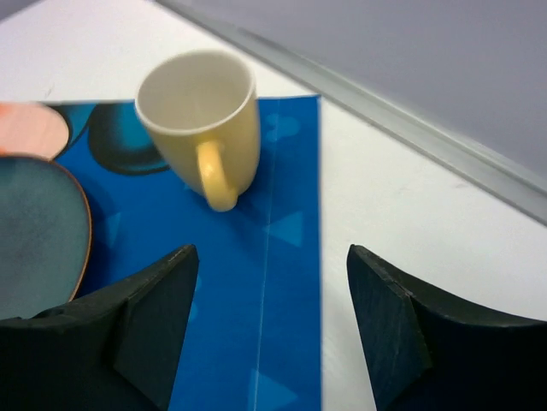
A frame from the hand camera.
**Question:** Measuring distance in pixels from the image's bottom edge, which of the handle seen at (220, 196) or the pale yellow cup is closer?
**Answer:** the handle

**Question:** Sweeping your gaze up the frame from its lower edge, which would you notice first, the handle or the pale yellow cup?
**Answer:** the handle

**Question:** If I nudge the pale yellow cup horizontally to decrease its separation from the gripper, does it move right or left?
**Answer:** right

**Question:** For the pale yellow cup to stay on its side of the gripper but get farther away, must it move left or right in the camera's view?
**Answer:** left

